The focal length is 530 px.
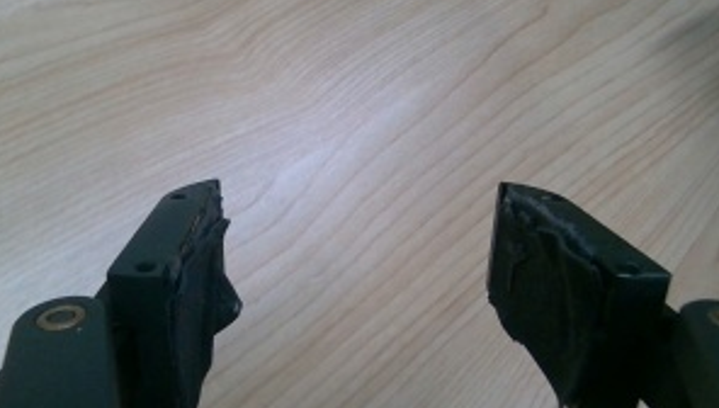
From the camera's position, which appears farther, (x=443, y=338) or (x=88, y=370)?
(x=443, y=338)

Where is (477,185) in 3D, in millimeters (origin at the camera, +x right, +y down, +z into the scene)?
(43, -7, 204)

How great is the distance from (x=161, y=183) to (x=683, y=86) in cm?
23.9

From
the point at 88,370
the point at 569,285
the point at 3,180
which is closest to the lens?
the point at 88,370

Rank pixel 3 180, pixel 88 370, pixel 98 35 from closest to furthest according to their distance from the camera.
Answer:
pixel 88 370
pixel 3 180
pixel 98 35

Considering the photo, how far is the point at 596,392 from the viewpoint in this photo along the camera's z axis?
0.264 ft

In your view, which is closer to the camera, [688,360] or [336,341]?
[688,360]

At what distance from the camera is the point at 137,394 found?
74 millimetres

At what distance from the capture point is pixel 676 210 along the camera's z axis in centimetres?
23.3

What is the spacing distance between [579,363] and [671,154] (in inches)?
7.80

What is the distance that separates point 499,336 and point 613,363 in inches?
4.33

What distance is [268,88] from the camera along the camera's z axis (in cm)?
18.8

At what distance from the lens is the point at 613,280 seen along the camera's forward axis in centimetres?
7.5

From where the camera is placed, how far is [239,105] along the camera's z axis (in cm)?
18.2

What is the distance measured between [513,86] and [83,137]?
0.549ft

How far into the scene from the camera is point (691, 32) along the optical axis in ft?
0.911

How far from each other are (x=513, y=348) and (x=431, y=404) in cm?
3.7

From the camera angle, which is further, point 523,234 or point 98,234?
point 98,234

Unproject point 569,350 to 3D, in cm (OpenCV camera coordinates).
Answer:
(3.1, 2.2, 8.2)

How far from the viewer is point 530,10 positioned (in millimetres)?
245

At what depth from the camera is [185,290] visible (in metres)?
0.077

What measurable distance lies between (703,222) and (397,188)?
0.138 m

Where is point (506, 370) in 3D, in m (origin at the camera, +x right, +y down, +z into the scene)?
(0.049, 0.056, 0.182)
